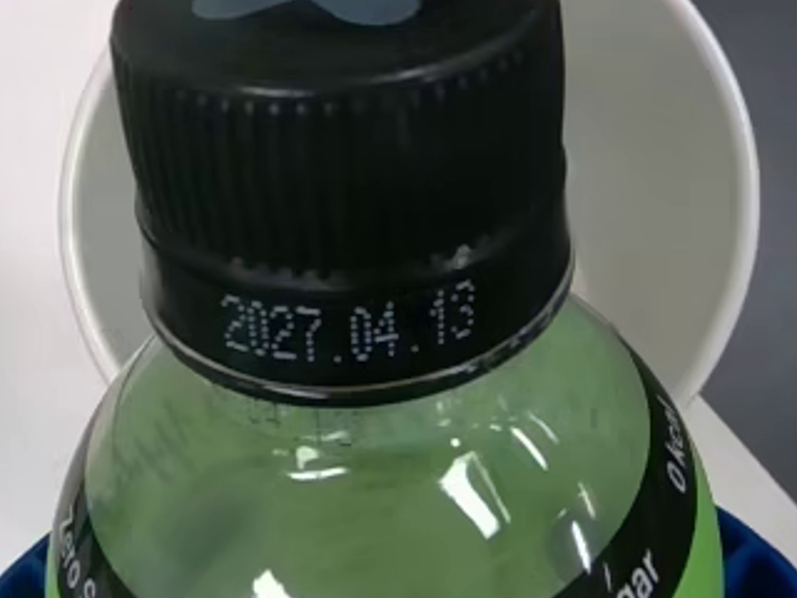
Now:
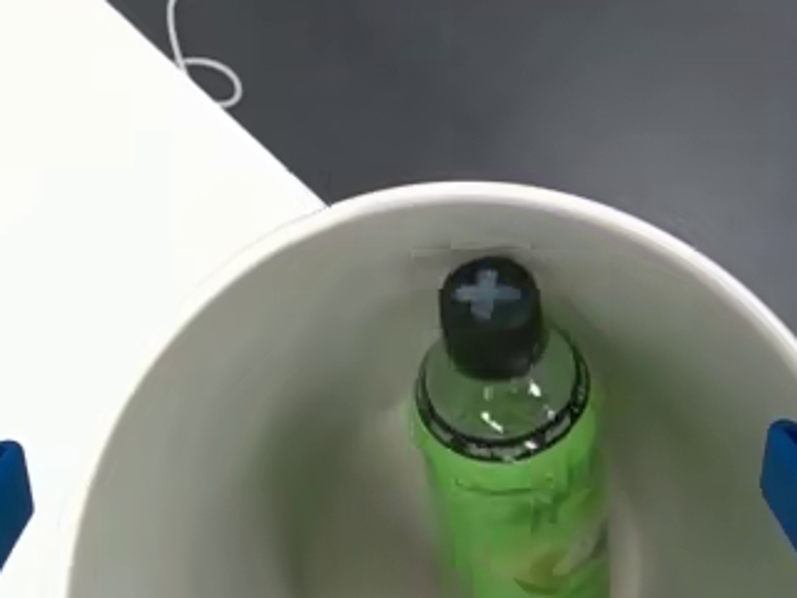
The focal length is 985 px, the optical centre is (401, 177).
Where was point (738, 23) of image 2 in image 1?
out of view
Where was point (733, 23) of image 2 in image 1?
out of view
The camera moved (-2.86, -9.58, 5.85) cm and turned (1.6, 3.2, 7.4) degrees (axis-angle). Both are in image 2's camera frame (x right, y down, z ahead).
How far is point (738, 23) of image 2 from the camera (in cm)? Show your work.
Match in image 1: out of view, so can't triangulate
Depth by eye: about 131.2 cm
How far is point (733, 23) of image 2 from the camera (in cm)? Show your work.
Match in image 1: out of view, so can't triangulate
Depth by eye: about 131.3 cm
